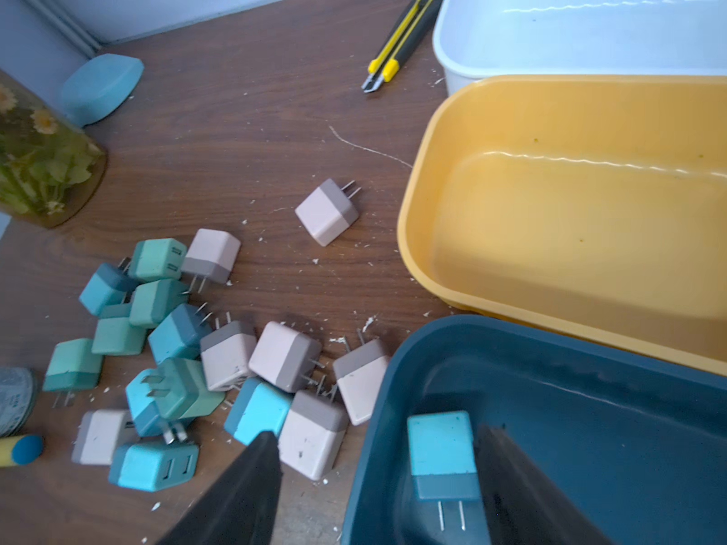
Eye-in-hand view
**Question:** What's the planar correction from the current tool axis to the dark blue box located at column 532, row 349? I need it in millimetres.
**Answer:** Go 95 millimetres right and 30 millimetres down.

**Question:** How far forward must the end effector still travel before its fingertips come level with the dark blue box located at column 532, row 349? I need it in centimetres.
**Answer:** 8.2 centimetres from the fingertips.

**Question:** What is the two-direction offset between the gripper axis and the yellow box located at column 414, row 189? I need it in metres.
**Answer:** It's 0.032 metres right and 0.040 metres up in the gripper's frame.

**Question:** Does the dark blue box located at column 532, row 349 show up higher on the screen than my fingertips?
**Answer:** Yes.

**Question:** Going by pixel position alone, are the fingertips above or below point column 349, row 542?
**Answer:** The fingertips appear above point column 349, row 542 in the shot.

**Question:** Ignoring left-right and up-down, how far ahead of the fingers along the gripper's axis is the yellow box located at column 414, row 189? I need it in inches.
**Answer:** Estimated 6.5 inches.

